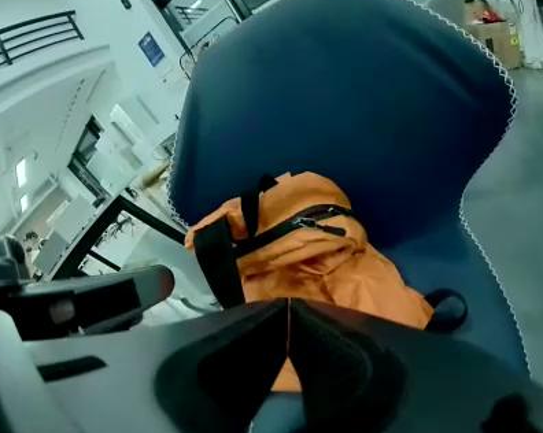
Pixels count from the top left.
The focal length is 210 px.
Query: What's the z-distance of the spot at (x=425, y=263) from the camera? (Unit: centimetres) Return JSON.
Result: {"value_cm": 26.4}
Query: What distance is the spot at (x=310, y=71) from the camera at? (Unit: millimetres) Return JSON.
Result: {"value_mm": 207}
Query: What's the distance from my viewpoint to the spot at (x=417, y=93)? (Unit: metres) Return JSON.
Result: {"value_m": 0.175}
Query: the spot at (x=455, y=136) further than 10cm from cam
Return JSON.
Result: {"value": true}
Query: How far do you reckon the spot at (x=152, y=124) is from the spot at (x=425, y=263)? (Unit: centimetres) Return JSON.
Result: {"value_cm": 384.1}
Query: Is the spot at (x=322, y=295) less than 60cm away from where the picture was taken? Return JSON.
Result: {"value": true}
